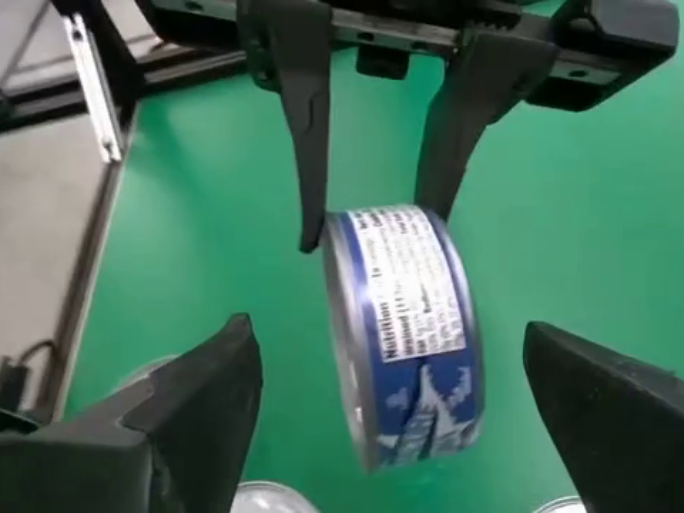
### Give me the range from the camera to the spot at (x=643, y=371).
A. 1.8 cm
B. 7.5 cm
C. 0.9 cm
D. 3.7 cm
B

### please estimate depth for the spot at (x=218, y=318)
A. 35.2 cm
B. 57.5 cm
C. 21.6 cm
A

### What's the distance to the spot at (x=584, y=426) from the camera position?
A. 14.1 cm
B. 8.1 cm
B

